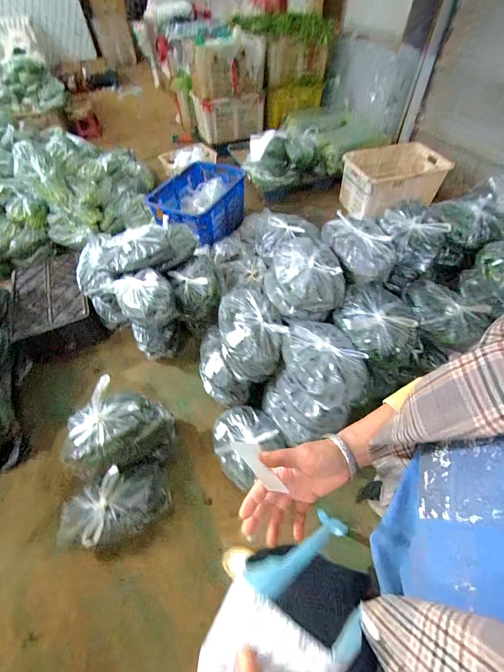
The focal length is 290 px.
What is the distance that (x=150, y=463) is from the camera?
1.165 meters

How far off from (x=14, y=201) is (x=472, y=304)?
8.324 ft

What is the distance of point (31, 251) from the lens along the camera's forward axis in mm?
1871

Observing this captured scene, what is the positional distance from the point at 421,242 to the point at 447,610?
49.19 inches

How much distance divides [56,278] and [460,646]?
75.63 inches

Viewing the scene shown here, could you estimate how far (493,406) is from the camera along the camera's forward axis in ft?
0.676

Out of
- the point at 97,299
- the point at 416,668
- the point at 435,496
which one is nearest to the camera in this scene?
the point at 416,668

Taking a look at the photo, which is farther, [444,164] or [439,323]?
[444,164]

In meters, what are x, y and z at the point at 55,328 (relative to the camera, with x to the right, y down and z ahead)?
(-0.985, -0.039, 1.445)

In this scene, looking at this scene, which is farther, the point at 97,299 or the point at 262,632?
the point at 97,299

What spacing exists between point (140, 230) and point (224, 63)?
1581 millimetres

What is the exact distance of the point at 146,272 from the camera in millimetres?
1324

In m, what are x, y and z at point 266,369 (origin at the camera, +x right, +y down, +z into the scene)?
(0.056, 0.132, 1.123)

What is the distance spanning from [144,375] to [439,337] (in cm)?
133.5

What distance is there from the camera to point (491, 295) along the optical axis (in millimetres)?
1079

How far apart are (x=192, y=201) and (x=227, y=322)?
1227 millimetres

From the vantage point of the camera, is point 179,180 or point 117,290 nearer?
point 117,290

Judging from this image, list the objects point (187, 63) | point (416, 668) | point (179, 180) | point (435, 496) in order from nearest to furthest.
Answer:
point (416, 668)
point (435, 496)
point (179, 180)
point (187, 63)

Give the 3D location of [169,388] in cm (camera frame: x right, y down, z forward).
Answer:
(-44.0, 27.9, 154.2)

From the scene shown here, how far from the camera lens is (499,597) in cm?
18.4

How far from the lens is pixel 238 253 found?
72.93 inches

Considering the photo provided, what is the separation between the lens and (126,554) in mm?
1018

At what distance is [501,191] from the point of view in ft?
4.079
